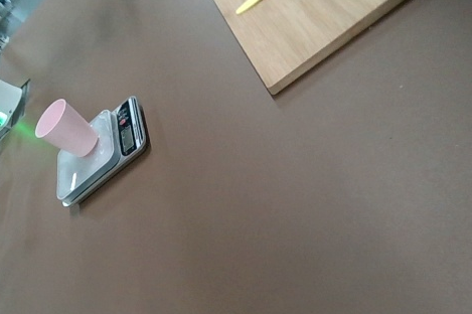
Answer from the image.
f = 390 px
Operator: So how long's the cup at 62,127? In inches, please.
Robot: 4.1 in
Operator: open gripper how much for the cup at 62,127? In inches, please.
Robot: 2.6 in
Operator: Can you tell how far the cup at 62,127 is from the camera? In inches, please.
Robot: 24.6 in
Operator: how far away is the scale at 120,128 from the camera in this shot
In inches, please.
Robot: 27.1 in
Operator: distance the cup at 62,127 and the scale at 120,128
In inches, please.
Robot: 4.1 in
